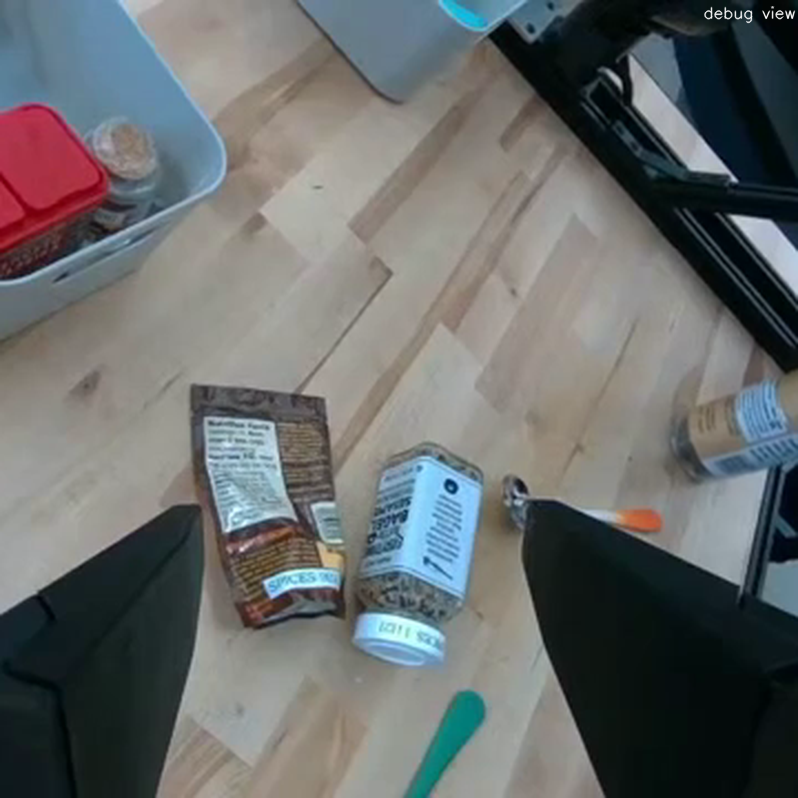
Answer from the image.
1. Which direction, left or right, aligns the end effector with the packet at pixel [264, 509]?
Left
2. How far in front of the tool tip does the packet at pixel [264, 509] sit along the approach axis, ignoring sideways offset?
Roughly 8.5 inches
